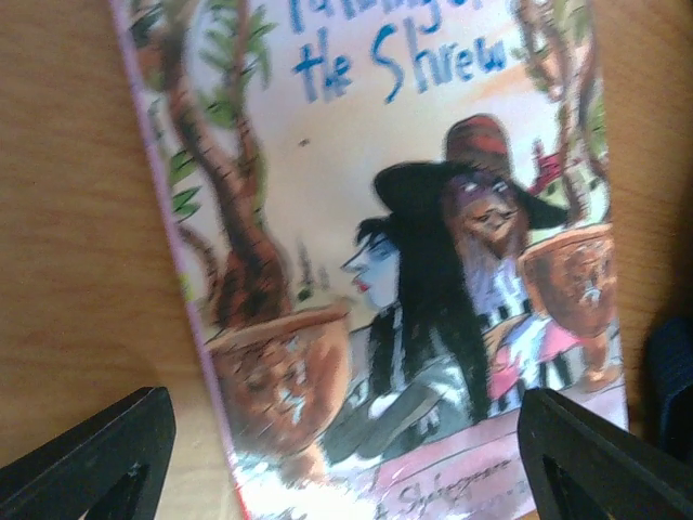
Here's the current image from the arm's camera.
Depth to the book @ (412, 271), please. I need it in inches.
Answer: Approximately 4.5 in.
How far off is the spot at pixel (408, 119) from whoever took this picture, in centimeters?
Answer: It's about 10.9 cm away.
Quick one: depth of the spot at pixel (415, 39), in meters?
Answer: 0.108 m or so.
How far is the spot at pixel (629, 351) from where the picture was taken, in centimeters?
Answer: Estimated at 17.3 cm.
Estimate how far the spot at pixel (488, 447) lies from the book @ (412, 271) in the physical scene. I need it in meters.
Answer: Close to 0.061 m.
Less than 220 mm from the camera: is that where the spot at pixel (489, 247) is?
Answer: Yes
